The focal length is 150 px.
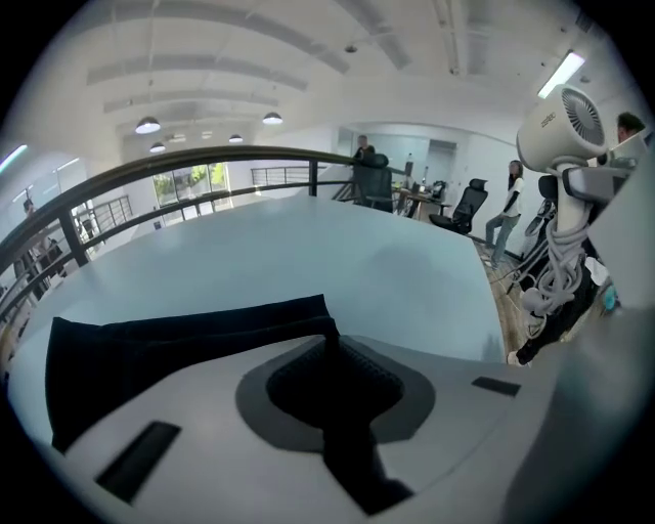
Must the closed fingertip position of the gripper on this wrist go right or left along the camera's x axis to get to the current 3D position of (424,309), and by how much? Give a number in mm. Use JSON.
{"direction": "right", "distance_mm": 125}

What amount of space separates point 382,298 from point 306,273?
0.124m

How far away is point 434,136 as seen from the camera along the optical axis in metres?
3.288

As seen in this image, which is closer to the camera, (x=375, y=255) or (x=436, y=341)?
(x=436, y=341)

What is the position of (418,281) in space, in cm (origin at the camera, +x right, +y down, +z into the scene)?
(15.1, 3.9, 24.1)

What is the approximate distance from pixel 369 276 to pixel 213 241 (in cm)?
37.8

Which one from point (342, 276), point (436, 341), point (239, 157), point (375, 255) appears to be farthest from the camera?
point (239, 157)

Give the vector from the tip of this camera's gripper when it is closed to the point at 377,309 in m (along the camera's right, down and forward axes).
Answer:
(0.055, 0.013, 0.082)

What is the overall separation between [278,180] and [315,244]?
6788 millimetres

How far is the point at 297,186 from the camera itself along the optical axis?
3.543ft

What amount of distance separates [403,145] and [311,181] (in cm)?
490.7

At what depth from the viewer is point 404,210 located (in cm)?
349.2

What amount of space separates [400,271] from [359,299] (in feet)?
0.358

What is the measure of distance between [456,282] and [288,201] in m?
0.723

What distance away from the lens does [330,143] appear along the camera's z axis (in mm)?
3952

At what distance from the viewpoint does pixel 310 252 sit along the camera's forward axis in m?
0.308

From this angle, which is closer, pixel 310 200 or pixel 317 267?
pixel 317 267

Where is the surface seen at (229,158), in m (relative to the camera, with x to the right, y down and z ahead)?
(-0.489, -0.498, 0.601)

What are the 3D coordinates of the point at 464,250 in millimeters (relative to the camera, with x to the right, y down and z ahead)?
(378, -25, 352)

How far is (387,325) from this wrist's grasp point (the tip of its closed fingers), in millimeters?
91

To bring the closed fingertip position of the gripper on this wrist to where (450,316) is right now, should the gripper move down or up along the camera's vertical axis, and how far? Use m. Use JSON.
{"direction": "down", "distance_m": 0.028}

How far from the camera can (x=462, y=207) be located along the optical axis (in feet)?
5.738

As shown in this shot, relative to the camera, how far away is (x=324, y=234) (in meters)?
0.383

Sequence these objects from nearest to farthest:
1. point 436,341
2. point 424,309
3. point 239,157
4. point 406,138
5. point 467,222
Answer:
1. point 436,341
2. point 424,309
3. point 239,157
4. point 467,222
5. point 406,138

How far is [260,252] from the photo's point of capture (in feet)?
0.987

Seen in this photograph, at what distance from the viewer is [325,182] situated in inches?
49.01

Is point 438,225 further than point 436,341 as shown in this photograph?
Yes
